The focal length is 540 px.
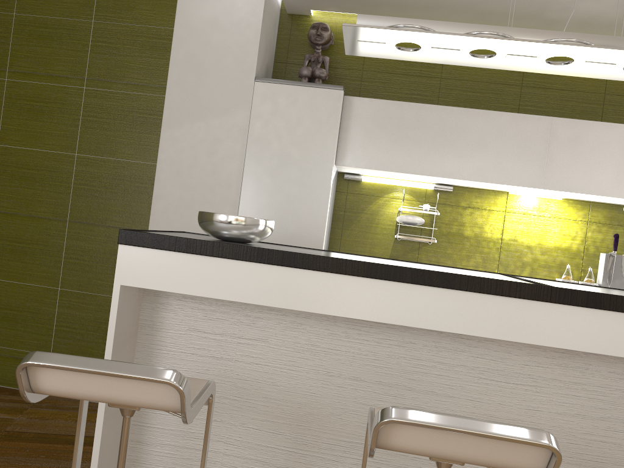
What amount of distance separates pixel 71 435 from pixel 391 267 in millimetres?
2045

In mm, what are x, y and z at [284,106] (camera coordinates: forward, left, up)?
(3217, 161, 760)

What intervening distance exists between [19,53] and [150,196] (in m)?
1.24

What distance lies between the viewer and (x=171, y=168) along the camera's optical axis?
10.8 ft

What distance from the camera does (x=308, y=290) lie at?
1836mm

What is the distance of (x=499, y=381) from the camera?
1967 millimetres

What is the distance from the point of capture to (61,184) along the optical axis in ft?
11.0

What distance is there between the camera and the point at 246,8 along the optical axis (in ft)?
10.6

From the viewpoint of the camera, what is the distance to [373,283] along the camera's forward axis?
1.81m

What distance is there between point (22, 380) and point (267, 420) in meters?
1.01

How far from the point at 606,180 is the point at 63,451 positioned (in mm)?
3272

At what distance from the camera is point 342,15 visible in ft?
12.0

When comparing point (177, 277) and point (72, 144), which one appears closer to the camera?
point (177, 277)

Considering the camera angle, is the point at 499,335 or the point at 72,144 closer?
the point at 499,335

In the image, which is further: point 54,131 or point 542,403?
point 54,131

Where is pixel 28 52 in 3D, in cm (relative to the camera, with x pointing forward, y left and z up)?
(338, 177, 114)

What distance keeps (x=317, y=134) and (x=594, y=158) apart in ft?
5.33

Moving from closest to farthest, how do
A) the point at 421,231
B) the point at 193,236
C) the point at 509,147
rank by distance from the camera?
the point at 193,236
the point at 509,147
the point at 421,231

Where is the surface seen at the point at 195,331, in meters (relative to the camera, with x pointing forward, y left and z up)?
(2.09, 0.45, -0.38)

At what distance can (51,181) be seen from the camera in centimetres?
335

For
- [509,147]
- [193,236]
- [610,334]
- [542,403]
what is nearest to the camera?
[610,334]

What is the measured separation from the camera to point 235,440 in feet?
6.77

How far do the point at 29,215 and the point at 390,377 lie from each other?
255cm
